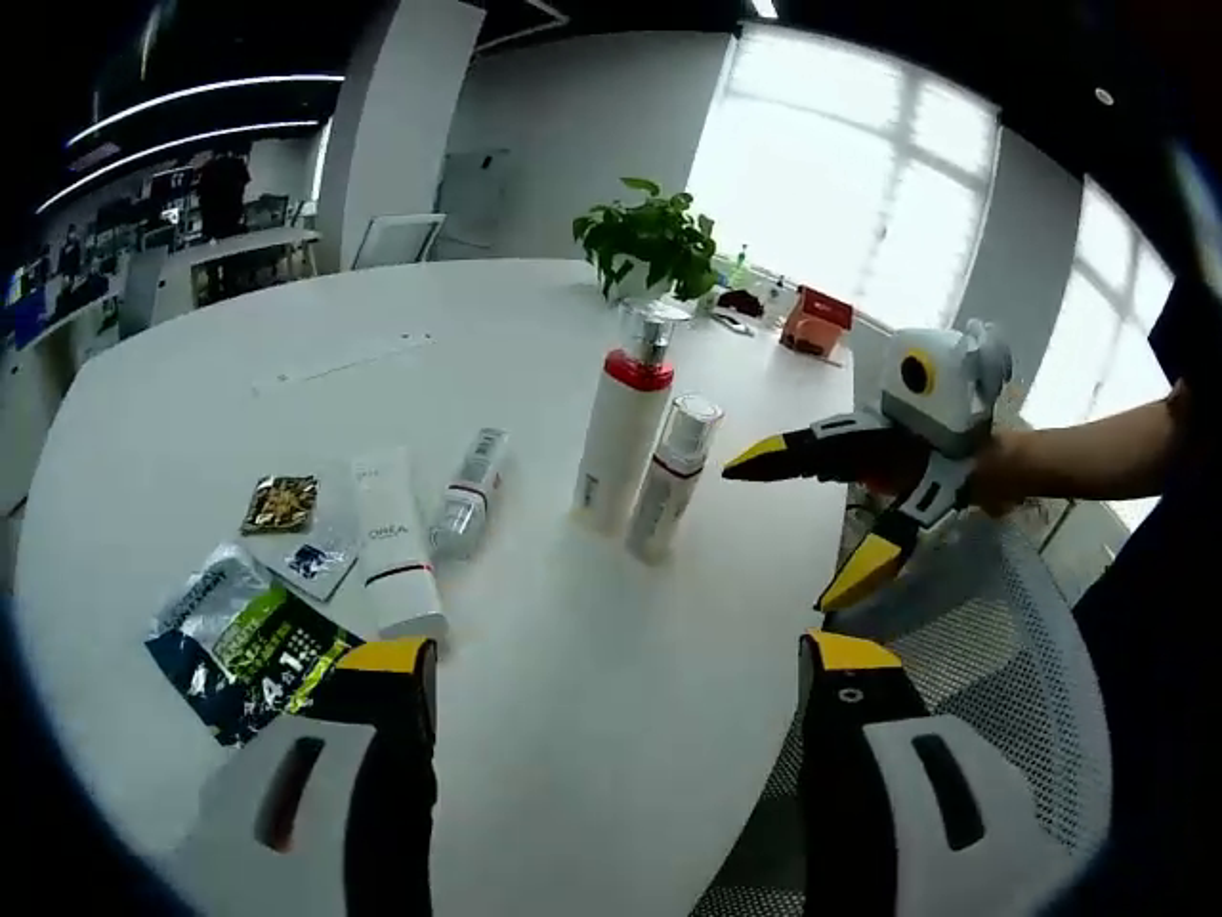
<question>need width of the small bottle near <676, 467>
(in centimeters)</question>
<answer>3.3cm</answer>
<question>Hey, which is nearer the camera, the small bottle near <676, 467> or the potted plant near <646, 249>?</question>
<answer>the small bottle</answer>
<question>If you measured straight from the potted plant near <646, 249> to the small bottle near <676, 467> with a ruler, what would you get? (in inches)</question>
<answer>30.1in</answer>
